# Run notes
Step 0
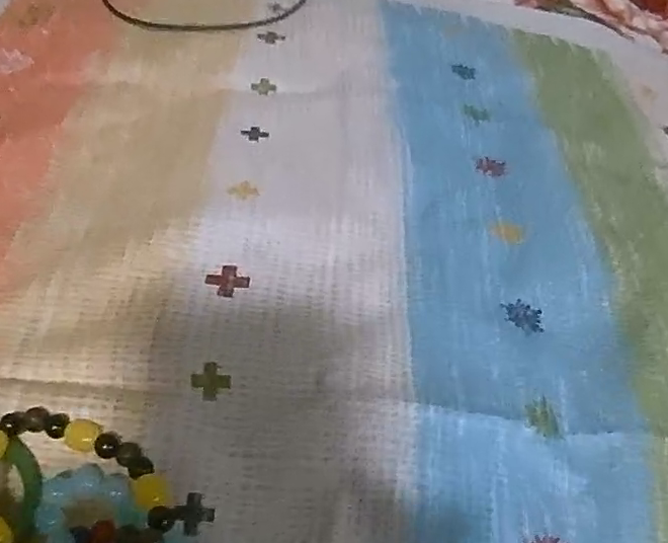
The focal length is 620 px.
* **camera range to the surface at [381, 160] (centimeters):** 35
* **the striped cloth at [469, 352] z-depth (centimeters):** 27
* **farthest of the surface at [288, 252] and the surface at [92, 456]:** surface at [288, 252]
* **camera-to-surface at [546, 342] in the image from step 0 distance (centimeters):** 28
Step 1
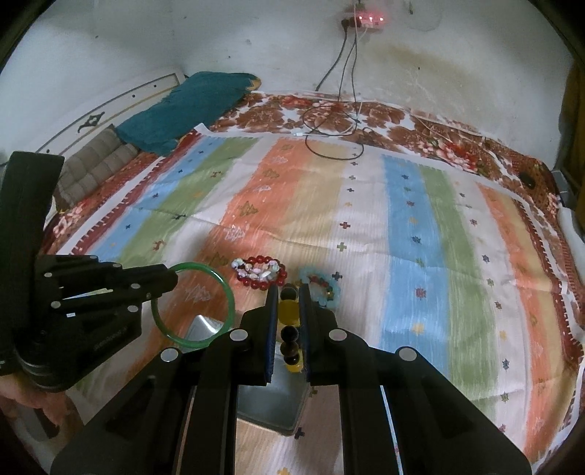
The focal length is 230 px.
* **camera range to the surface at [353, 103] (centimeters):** 78
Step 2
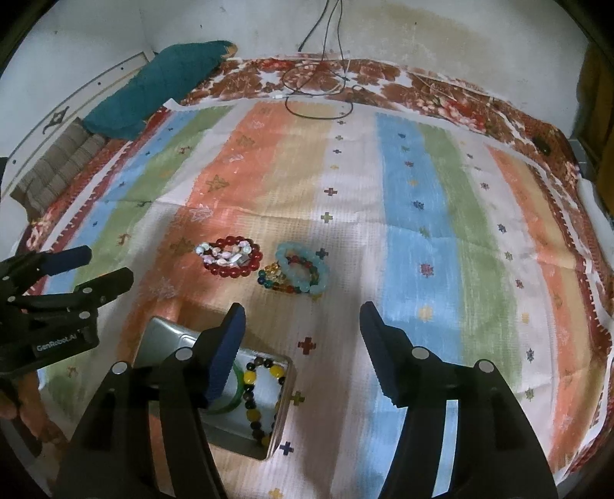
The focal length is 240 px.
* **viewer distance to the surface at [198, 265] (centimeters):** 28
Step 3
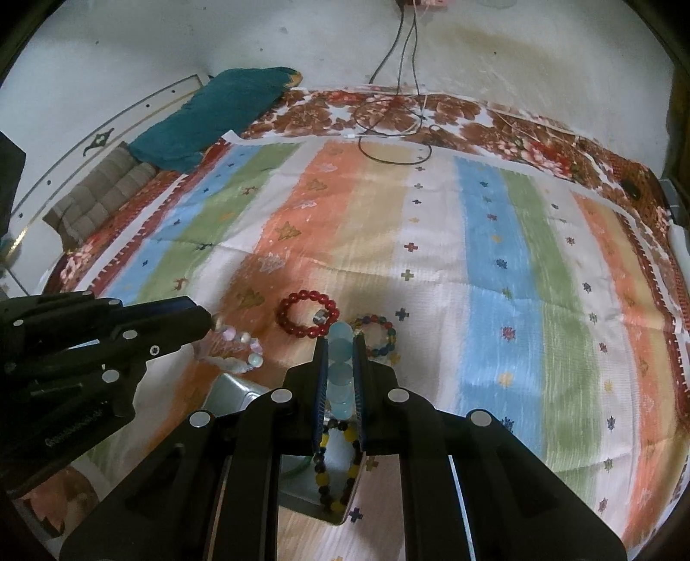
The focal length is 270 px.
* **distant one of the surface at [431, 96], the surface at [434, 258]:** surface at [431, 96]
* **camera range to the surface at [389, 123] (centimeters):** 65
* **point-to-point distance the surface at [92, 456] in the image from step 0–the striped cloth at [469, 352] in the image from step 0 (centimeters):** 16
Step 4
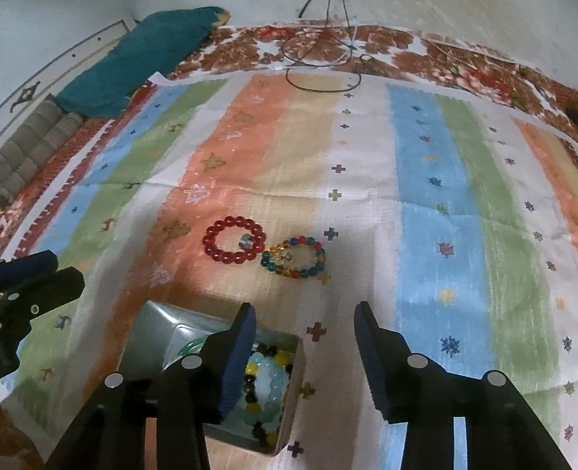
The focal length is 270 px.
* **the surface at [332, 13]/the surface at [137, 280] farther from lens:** surface at [332, 13]
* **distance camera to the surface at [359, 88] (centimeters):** 51
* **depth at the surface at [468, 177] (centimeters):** 34
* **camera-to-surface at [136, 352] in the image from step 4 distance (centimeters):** 19
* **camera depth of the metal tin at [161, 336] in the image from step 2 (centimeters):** 19
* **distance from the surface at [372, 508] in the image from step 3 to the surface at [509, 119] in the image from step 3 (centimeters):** 98
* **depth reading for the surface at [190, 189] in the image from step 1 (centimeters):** 49
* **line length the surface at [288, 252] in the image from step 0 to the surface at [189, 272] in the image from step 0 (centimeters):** 5
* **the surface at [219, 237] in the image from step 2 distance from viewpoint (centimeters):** 31
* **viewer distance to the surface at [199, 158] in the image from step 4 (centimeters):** 41
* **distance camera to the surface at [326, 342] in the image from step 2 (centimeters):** 23
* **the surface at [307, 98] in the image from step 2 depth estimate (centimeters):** 55
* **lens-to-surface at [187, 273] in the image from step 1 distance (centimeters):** 33
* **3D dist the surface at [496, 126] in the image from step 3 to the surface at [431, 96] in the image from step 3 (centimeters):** 24
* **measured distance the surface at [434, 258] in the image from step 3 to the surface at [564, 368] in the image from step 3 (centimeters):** 24
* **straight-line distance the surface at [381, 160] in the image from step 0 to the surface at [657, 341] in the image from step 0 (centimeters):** 18
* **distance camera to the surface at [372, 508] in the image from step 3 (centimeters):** 18
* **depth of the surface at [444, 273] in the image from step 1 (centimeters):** 32
